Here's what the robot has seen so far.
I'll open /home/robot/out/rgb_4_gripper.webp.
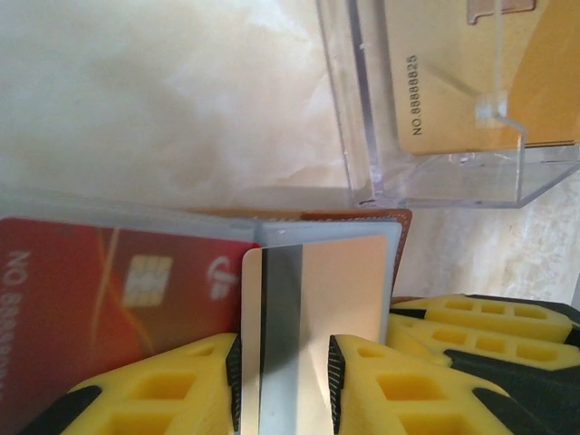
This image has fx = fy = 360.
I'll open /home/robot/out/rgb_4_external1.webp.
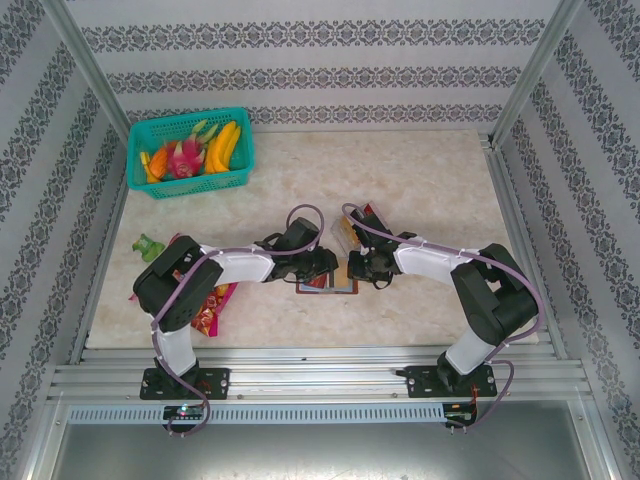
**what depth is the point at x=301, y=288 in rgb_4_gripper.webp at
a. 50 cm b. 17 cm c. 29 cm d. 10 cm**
d

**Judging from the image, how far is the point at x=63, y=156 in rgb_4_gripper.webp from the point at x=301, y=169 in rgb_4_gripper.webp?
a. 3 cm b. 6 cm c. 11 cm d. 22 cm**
b

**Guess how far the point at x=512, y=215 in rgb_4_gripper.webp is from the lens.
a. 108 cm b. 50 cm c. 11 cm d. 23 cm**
d

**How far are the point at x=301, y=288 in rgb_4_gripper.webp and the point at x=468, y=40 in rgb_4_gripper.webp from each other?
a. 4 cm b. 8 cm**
b

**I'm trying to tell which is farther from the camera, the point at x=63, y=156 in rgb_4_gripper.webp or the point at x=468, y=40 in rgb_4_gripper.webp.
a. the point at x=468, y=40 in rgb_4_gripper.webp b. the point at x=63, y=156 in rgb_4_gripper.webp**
a

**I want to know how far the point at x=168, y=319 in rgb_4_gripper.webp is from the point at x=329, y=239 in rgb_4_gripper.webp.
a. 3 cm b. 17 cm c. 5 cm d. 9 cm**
c

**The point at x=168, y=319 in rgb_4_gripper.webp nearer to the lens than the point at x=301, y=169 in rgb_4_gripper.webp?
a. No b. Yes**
b

